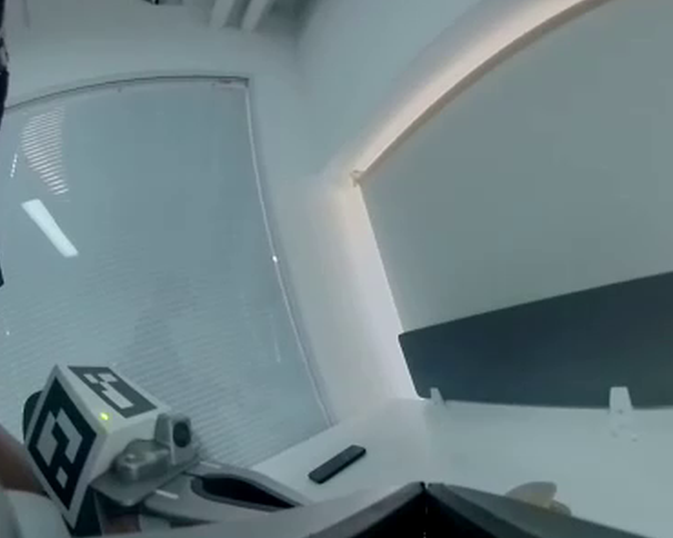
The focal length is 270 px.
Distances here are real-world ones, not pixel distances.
the spot at (235,349) to the spot at (381,197) straight line	31.8in
the spot at (566,371) to the spot at (321,398) straight line	33.8in
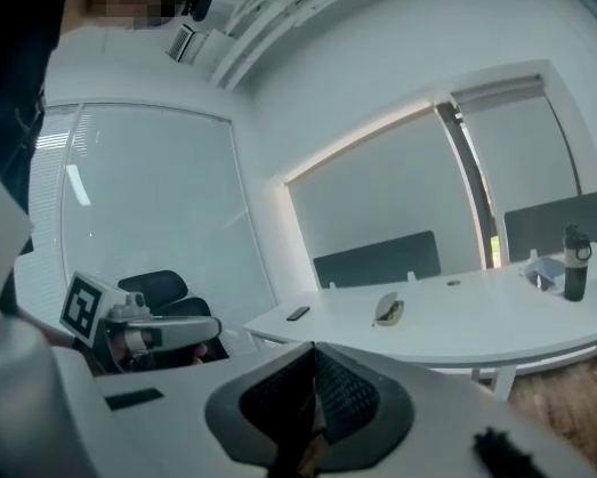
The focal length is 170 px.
the spot at (421,162) to the spot at (288,123) straight line	41.9in
the spot at (356,339) to the spot at (300,217) straight line	45.5in
